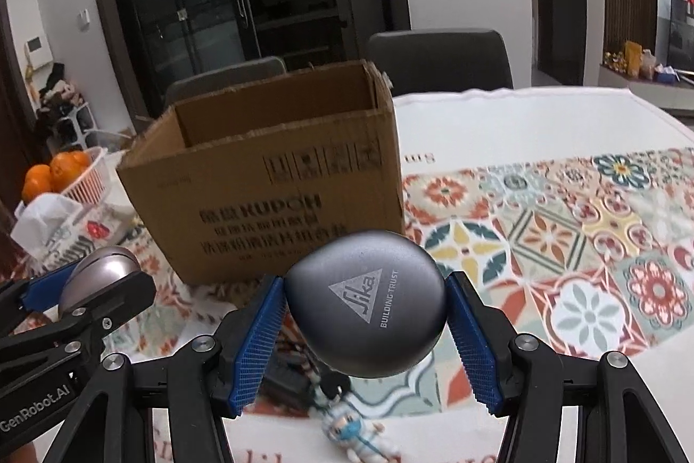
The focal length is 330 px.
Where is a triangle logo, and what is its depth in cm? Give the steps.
Location: (356, 292)
Edges: (330, 285), (375, 296)
Size in pixels = √((375 - 330)² + (296 - 285)²) = 46 px
Physical size ≈ 1.5 cm
Depth = focal length · physical size / size in pixels = 330 · 1.5 / 46 = 10.8 cm
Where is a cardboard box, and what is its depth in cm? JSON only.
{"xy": [253, 175], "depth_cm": 22.5}
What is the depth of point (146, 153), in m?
0.26
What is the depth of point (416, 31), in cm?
77.3
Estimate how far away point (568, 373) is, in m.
0.06
